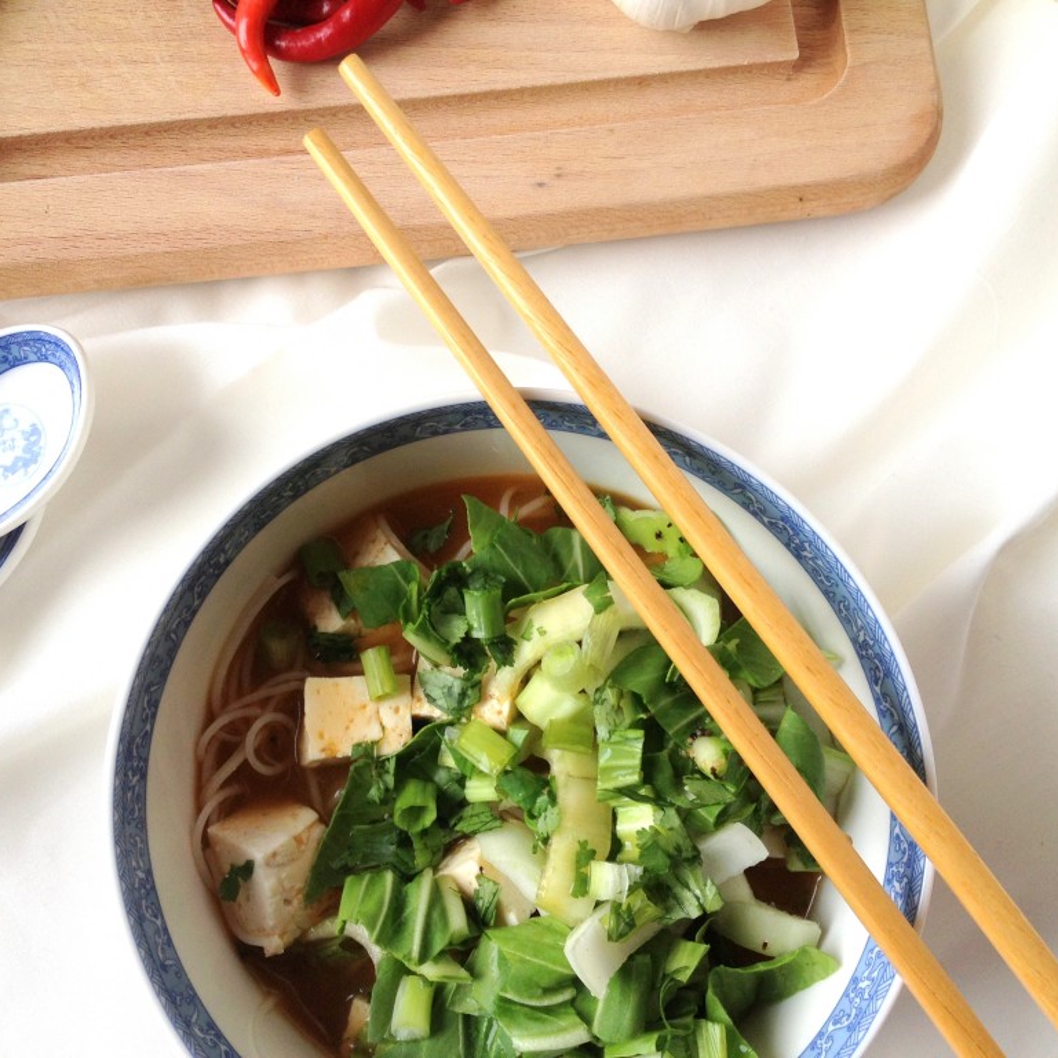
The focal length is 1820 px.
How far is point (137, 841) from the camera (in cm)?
37.0
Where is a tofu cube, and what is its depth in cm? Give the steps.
Pixel: (272, 871)
Edges: (266, 802), (274, 953)
Size in pixels = √((274 − 266)² + (953 − 802)²) = 151 px
Physical size ≈ 3.3 cm
Depth = focal length × physical size / size in pixels = 1820 × 3.3 / 151 = 39.8 cm
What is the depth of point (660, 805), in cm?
37.6
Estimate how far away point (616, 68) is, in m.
0.448
